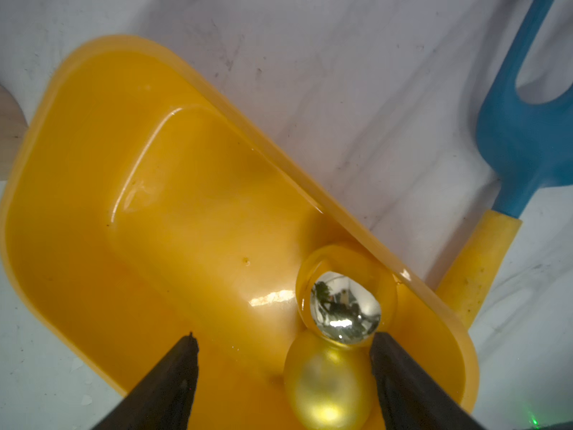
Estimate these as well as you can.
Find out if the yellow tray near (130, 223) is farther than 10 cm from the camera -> Yep.
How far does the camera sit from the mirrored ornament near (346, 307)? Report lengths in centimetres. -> 12.7
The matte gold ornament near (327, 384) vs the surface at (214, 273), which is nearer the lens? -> matte gold ornament near (327, 384)
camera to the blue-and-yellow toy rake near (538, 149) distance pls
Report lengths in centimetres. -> 12.4
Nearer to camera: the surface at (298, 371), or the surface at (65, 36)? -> surface at (298, 371)
